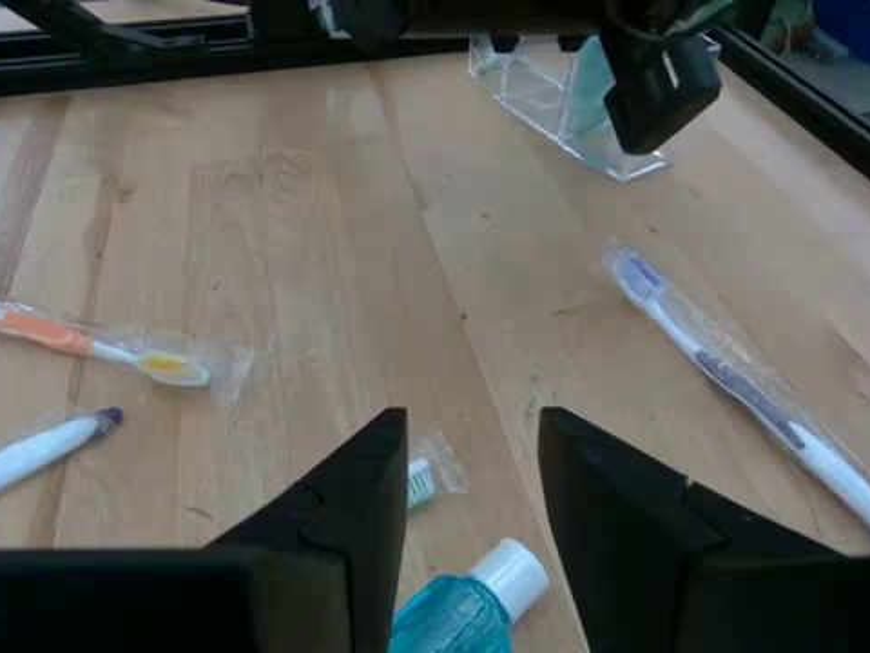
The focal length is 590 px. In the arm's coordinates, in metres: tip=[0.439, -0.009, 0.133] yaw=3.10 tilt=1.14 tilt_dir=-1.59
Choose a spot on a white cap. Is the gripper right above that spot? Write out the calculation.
White cap: at (512, 572)
Going straight down, the gripper lands at: (459, 632)
Offset right in the image ~ 0.018 m
Offset up in the image ~ 0.019 m
Image right, in the arm's axes = (cos(yaw), sin(yaw)) = (cos(3.10), sin(3.10)) = (-0.999, 0.042)
Image up, in the arm's axes = (-sin(yaw), cos(yaw)) = (-0.042, -0.999)
Move = offset right * image right + offset up * image up = 0.018 * (-0.999, 0.042) + 0.019 * (-0.042, -0.999) = (-0.019, -0.018) m
Target = tip + move = (0.439, -0.009) + (-0.019, -0.018) = (0.420, -0.027) m
Length of the move = sqrt((-0.019)**2 + (-0.018)**2) = 0.026 m
Lined up (within 0.02 m)? 0.026 >= 0.02, so no
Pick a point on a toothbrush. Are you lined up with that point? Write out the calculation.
Toothbrush: at (8, 318)
Going straight down, the gripper lands at: (459, 632)
Offset right in the image ~ -0.220 m
Offset up in the image ~ 0.145 m
Image right, in the arm's axes = (cos(yaw), sin(yaw)) = (cos(3.10), sin(3.10)) = (-0.999, 0.042)
Image up, in the arm's axes = (-sin(yaw), cos(yaw)) = (-0.042, -0.999)
Move = offset right * image right + offset up * image up = -0.220 * (-0.999, 0.042) + 0.145 * (-0.042, -0.999) = (0.214, -0.154) m
Target = tip + move = (0.439, -0.009) + (0.214, -0.154) = (0.653, -0.163) m
Length of the move = sqrt(0.214**2 + (-0.154)**2) = 0.264 m
Lined up (within 0.02 m)? 0.264 >= 0.02, so no
